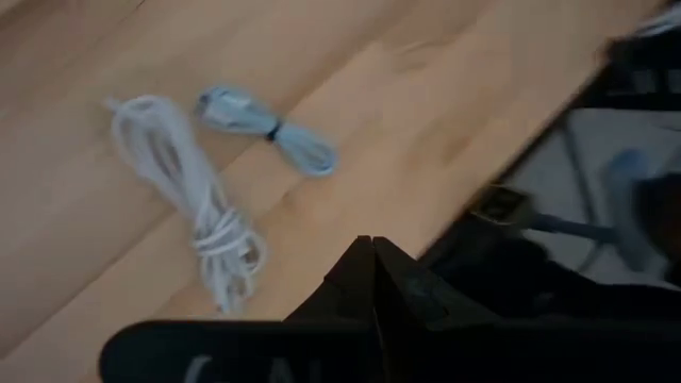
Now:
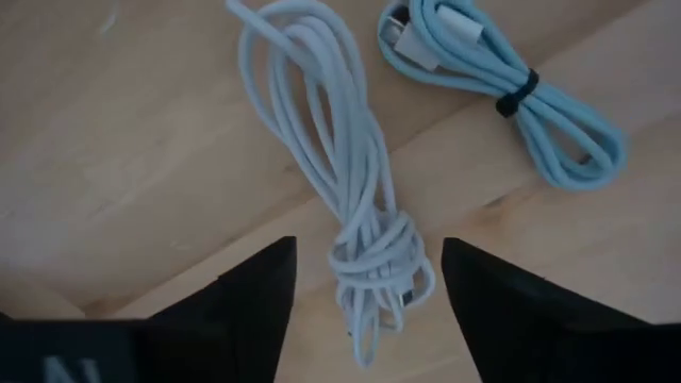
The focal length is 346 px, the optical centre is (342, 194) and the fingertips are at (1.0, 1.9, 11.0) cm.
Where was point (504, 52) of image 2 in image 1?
[260, 113]
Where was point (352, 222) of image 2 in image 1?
[202, 212]
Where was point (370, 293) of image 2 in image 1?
[222, 258]
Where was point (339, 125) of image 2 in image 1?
[183, 157]
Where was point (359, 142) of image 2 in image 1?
[197, 168]
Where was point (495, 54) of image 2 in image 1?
[256, 115]
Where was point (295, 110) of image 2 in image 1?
[153, 158]
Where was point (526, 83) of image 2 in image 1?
[276, 125]
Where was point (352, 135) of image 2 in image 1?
[192, 162]
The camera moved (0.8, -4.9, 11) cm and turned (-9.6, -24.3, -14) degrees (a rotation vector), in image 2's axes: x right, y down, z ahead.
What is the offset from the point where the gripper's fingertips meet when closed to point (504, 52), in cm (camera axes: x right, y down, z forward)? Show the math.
Match in image 1: (260, 113)
Lens distortion: small
Without the rotation = (260, 113) rotated by (9.6, 24.3, 14) degrees = (439, 48)
Shift in x = 439 - 504 = -65 px
Pixels from centre = 439 - 342 = 97 px
Depth = (focal length · move right - pixels from centre · move ahead) / shift = (346 · 0.8 - 97 · 11) / (-65) = (276.8 - 1067) / (-65) = -790.2 / (-65) = 12.2 cm
Right of the camera = (x - centre x) · depth / focal length = (504 - 342) · 12.2 / 346 = 5.7 cm
Down from the camera = (y - centre y) · depth / focal length = (52 - 194) · 12.2 / 346 = -5.0 cm
From the fingertips = (right, down, depth) - fingertips = (5.7, -5.0, 12.2) - (1.0, 1.9, 11.0) = (4.7, -6.9, 1.2) cm
Between the fingers? no
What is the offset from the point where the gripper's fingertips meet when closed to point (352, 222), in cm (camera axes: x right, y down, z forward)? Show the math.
Match in image 1: (202, 212)
Lens distortion: small
Without the rotation = (202, 212) rotated by (9.6, 24.3, 14) degrees = (361, 139)
Shift in y = 139 - 222 = -83 px
Pixels from centre = 139 - 194 = -55 px
Depth = (focal length · move down - pixels from centre · move ahead) / shift = (346 · (-4.9) - (-55) · 11) / (-83) = (-1695.4 - (-605)) / (-83) = -1090.4 / (-83) = 13.1 cm
Right of the camera = (x - centre x) · depth / focal length = (352 - 342) · 13.1 / 346 = 0.4 cm
Down from the camera = (y - centre y) · depth / focal length = (222 - 194) · 13.1 / 346 = 1.1 cm
From the fingertips = (right, down, depth) - fingertips = (0.4, 1.1, 13.1) - (1.0, 1.9, 11.0) = (-0.6, -0.8, 2.1) cm
Between the fingers? no
